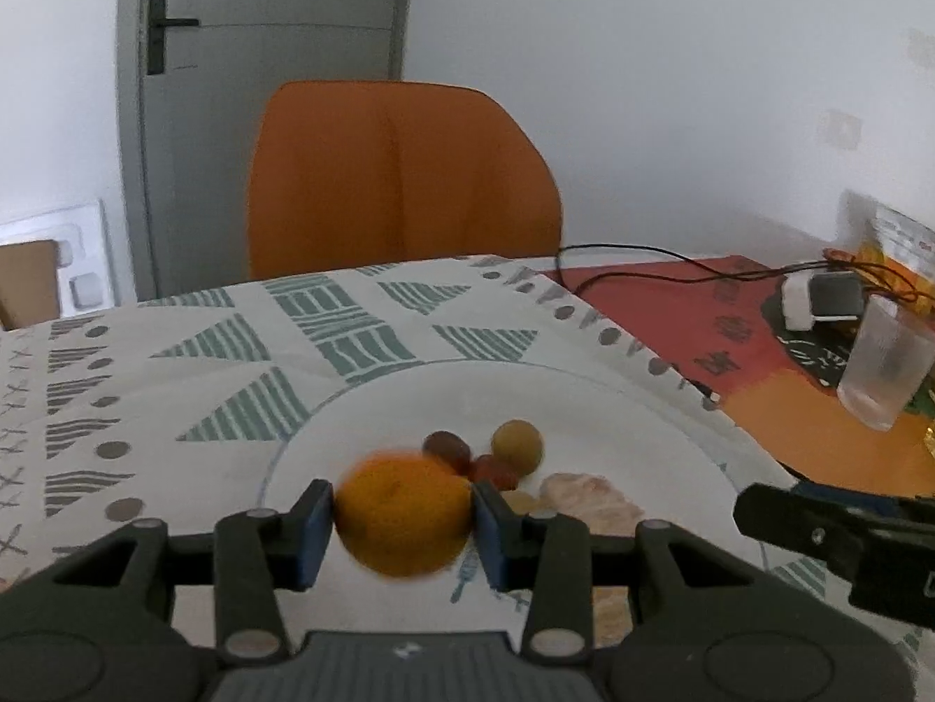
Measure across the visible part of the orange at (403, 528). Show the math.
Physical span: about 3.4 cm
Edge pixels: (403, 452), (403, 577)
Span in pixels = 577 - 452 = 125 px
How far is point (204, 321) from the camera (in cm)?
35.1
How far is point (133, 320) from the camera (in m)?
0.347
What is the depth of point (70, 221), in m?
1.223
